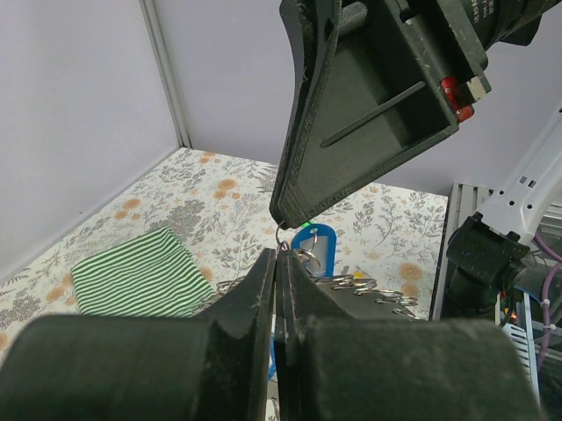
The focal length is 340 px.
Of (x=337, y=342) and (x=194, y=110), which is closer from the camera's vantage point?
(x=337, y=342)

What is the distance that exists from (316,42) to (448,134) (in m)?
0.072

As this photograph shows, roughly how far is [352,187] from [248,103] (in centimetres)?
76.6

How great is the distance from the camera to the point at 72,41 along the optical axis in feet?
2.167

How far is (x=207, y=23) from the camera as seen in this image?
769 millimetres

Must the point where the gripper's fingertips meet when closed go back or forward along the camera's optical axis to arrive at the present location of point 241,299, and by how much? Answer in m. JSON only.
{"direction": "back", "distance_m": 0.061}

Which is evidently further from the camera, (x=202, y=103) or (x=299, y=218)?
(x=202, y=103)

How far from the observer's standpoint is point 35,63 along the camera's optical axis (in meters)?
0.612

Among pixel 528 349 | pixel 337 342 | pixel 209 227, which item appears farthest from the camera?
pixel 209 227

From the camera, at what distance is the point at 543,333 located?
1.557 ft

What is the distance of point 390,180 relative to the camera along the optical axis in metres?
0.825

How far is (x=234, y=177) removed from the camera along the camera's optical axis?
832 mm

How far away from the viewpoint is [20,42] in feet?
1.914

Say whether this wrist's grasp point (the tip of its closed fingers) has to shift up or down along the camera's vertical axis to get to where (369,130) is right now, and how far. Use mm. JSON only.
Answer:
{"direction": "up", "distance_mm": 55}

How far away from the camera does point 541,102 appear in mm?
601

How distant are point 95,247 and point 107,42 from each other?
17.37 inches

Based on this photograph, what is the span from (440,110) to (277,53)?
688mm

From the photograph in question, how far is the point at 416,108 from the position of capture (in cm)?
14.6

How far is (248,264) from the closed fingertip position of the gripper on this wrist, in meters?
0.469

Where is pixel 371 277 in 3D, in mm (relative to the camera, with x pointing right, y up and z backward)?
(148, -104, -569)

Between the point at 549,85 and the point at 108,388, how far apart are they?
2.515 ft

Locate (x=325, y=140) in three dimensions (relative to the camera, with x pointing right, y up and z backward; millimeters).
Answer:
(18, 31, -142)

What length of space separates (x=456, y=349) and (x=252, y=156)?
943 millimetres

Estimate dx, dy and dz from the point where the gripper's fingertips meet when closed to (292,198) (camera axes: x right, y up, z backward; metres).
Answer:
(0.008, 0.025, 0.009)

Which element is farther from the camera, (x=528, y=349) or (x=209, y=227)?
(x=209, y=227)

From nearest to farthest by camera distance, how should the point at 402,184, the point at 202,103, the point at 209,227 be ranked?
the point at 209,227 → the point at 402,184 → the point at 202,103

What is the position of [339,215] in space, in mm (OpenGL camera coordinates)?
(114, -1, -696)
